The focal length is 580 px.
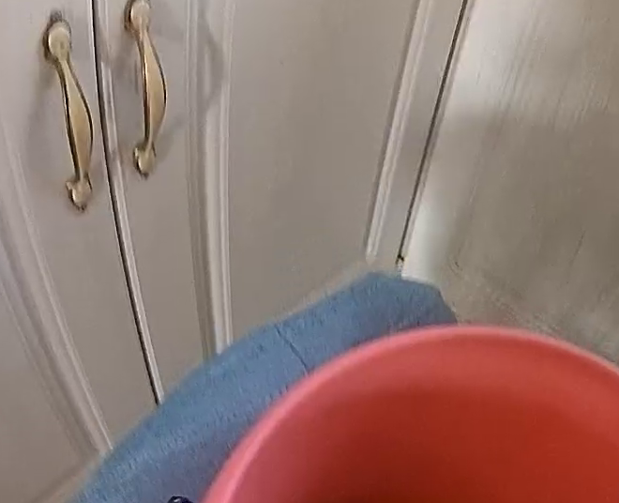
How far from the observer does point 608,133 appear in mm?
519

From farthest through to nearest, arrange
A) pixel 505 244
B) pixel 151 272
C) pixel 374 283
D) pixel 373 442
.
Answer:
1. pixel 505 244
2. pixel 151 272
3. pixel 374 283
4. pixel 373 442

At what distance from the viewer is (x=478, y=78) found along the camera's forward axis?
602mm

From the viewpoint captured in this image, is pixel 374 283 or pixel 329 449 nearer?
pixel 329 449

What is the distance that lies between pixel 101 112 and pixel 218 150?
11.9 centimetres

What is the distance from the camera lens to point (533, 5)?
517 mm

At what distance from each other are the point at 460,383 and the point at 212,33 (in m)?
0.280

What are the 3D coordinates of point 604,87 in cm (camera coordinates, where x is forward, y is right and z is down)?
(50.1, 28.1, -17.3)

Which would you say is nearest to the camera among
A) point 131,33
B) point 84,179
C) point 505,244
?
point 131,33

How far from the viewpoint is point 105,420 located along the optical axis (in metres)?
0.497

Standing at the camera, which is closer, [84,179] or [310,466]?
[310,466]

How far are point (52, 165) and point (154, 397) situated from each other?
0.286 metres

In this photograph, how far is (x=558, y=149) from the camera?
569 millimetres

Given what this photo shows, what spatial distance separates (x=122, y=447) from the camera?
0.217 m

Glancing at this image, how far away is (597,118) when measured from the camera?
52.1cm

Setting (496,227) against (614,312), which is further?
(496,227)

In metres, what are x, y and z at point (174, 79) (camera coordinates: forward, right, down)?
(0.370, -0.093, -0.117)

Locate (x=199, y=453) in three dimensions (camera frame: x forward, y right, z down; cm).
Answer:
(21.6, -4.6, 7.8)

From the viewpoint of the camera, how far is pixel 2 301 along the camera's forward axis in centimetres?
34.5

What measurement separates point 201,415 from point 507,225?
1.739ft

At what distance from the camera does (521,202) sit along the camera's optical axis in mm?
634

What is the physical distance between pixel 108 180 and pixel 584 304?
0.538 m

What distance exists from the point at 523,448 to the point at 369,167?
0.427 m
